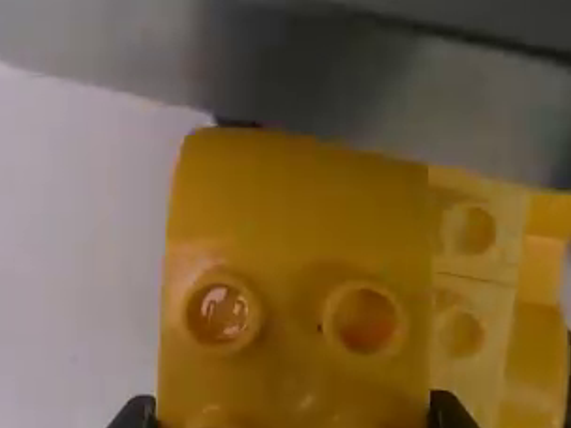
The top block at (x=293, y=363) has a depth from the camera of 8.4 centimeters.
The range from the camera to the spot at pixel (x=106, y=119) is 16.2 centimeters.
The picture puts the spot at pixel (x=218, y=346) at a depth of 8.3 centimeters.
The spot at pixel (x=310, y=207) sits 8.7 centimeters from the camera.
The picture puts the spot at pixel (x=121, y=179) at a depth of 16.3 centimeters.
